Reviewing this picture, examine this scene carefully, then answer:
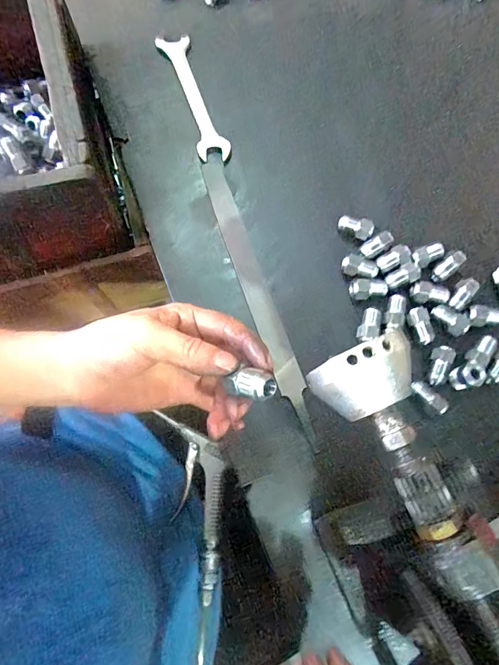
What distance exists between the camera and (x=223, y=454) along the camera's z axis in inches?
18.01

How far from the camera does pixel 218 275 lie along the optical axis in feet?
1.304

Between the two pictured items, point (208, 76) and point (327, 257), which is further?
point (208, 76)

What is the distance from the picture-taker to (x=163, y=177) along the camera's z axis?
1.388 ft

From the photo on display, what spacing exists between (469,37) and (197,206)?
37.2cm

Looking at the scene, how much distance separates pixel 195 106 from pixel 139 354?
0.334 metres

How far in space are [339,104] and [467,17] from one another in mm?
205

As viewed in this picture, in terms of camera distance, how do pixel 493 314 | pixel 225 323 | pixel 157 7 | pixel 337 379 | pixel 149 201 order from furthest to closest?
pixel 157 7 → pixel 149 201 → pixel 493 314 → pixel 225 323 → pixel 337 379

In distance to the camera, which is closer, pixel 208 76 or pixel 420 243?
pixel 420 243

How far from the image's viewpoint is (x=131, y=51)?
0.459m

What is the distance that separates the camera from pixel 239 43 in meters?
0.454

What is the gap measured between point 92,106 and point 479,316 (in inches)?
18.03

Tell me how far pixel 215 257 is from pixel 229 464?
0.761 feet

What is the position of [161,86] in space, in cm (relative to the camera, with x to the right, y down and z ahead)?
(-9.8, -27.5, 44.8)

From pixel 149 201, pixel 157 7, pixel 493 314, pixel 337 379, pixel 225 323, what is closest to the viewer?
pixel 337 379

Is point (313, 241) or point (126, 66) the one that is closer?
point (313, 241)

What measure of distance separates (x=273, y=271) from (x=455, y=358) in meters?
0.184

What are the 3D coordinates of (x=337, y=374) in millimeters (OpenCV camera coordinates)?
(41, 20, 189)

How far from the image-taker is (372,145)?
0.416 metres

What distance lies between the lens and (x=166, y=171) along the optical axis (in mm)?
424

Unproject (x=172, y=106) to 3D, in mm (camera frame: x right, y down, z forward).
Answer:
(-85, -250, 443)

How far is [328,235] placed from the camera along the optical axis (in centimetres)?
39.2

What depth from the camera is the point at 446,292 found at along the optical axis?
14.74 inches
